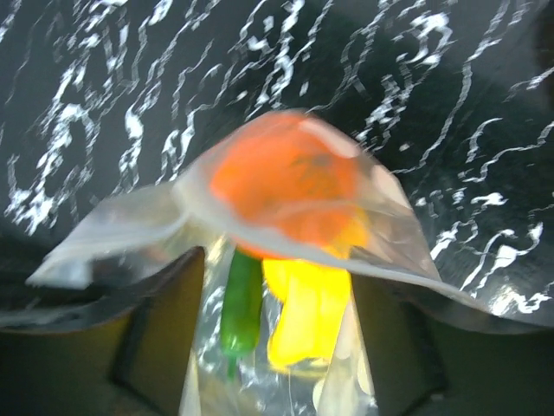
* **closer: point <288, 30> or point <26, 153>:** Point <288, 30>.
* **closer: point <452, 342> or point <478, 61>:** Point <452, 342>.
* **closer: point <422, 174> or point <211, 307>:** Point <422, 174>.
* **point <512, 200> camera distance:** 27.1 centimeters.
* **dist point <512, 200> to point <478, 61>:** 11.5 centimeters.
